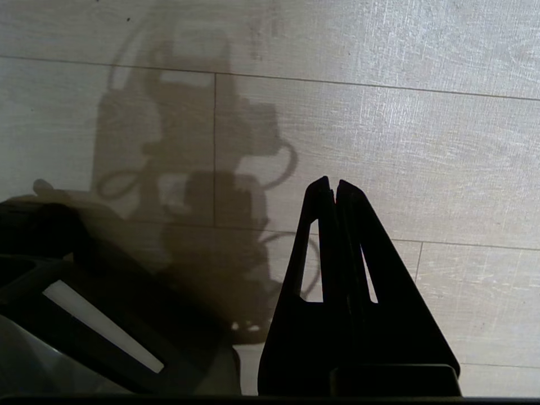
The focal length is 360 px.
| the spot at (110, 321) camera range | 31.6 cm |
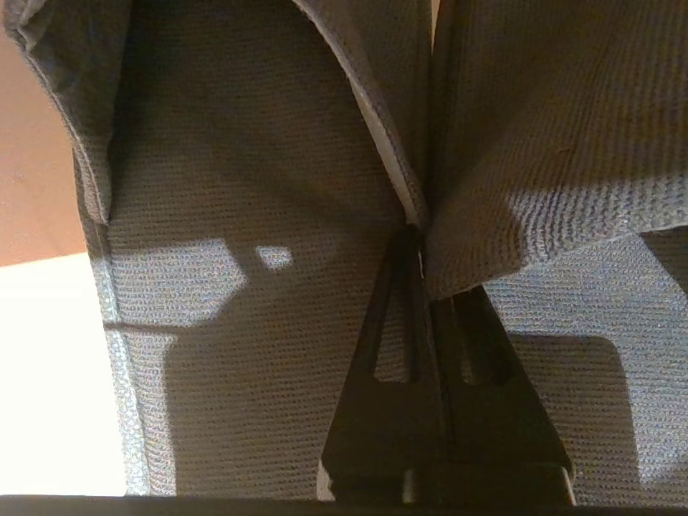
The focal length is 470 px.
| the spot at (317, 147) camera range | 16.7 cm |
